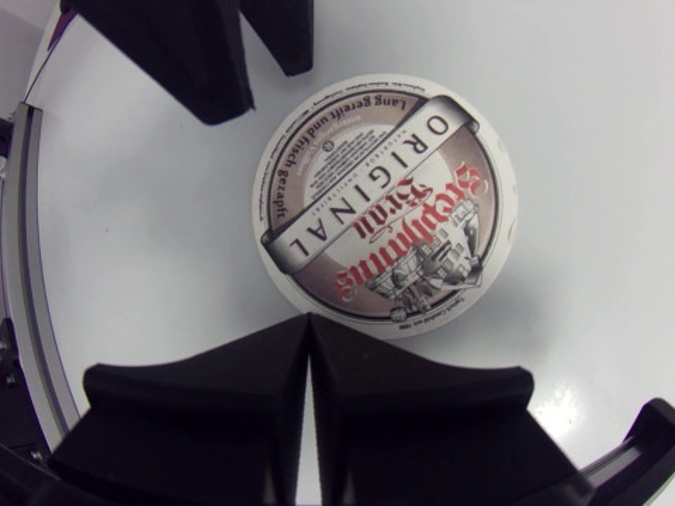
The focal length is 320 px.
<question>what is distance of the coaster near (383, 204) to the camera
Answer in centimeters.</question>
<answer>11.3</answer>
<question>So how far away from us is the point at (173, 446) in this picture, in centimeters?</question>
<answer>3.9</answer>
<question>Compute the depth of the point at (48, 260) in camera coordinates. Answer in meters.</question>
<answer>0.187</answer>
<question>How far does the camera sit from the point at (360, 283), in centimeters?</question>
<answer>11.3</answer>
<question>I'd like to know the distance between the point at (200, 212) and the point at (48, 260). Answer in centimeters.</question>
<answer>18.8</answer>
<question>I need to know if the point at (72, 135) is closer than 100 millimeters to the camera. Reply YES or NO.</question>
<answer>NO</answer>
